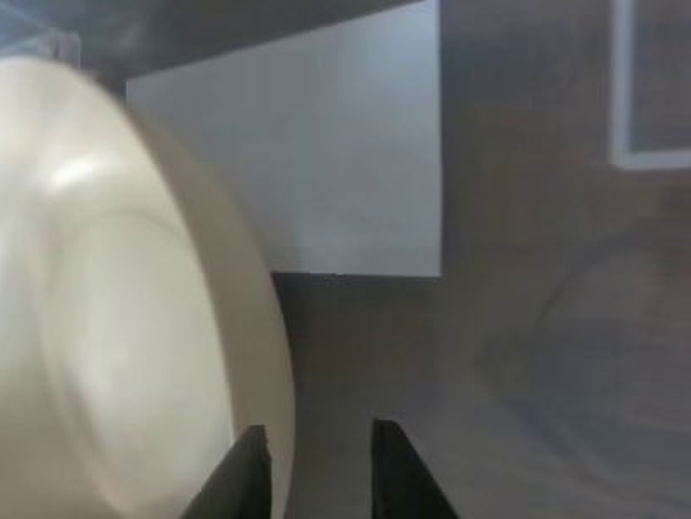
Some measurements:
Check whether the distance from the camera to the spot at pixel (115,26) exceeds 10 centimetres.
yep
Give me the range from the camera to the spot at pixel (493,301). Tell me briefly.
Depth: 14.3 centimetres.
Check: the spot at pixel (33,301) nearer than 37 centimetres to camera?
yep
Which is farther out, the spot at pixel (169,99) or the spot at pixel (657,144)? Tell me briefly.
Farther: the spot at pixel (169,99)
